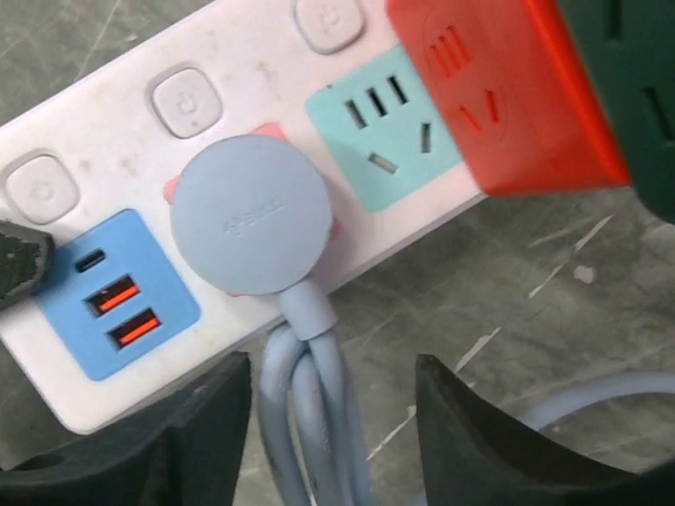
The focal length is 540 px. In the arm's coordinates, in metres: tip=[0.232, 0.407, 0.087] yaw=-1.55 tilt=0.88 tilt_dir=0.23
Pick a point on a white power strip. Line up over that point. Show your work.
White power strip: pixel (223, 80)
Going straight down, the gripper lands at: (330, 363)
Gap right in the image ≈ -0.020 m
Gap up in the image ≈ 0.072 m
Image right, in the arm's axes = (cos(yaw), sin(yaw)) = (cos(-1.55), sin(-1.55)) = (0.021, -1.000)
Image up, in the arm's axes = (-sin(yaw), cos(yaw)) = (1.000, 0.021)
Move = gap right × image right + gap up × image up = -0.020 × (0.021, -1.000) + 0.072 × (1.000, 0.021) = (0.072, 0.022) m
Target = tip + move = (0.232, 0.407) + (0.072, 0.022) = (0.304, 0.429) m
Distance to move = √(0.072² + 0.022²) = 0.075 m
Lined up already (within 0.02 m)? 0.075 ≥ 0.02, so no
